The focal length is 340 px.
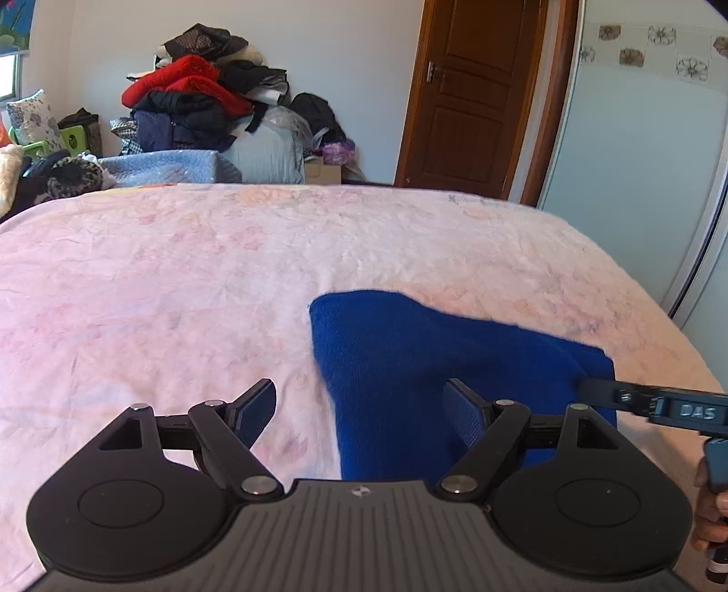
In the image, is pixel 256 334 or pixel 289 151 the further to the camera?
pixel 289 151

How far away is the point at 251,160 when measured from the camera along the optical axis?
1607 mm

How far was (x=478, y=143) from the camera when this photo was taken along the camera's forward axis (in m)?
2.177

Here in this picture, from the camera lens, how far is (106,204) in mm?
458

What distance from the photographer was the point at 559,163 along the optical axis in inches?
43.29

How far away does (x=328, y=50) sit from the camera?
5.732 ft

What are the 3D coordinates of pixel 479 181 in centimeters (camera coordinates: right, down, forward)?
(91.6, -91.6, 235.2)

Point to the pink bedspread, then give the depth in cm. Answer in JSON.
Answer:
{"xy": [191, 283], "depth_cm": 31.6}

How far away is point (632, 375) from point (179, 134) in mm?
1738

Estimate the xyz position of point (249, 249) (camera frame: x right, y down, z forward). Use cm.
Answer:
(-13.0, -6.1, 38.4)

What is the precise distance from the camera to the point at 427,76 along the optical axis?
1.869 metres

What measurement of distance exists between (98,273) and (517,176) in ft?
8.748

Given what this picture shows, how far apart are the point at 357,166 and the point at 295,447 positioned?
230.1 centimetres

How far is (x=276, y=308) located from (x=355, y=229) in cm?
19.9

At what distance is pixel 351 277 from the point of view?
36.1cm

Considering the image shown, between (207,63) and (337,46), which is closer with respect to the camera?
(207,63)

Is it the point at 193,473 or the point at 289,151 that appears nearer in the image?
the point at 193,473

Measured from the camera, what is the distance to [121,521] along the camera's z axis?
41mm
